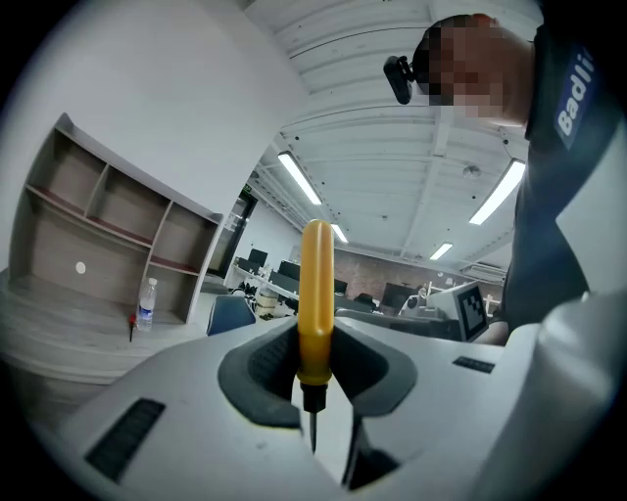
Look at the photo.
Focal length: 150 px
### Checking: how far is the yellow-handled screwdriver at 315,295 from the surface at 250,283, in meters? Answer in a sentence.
It's about 3.96 m.

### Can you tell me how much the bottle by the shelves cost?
No, I can't tell what the bottle cost from a photo.

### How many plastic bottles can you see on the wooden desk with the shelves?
Just one

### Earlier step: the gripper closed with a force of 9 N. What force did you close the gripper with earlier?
I closed the gripper with a force of 9 N.

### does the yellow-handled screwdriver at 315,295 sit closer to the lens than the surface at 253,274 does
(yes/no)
yes

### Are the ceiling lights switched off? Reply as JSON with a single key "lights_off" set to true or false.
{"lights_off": false}

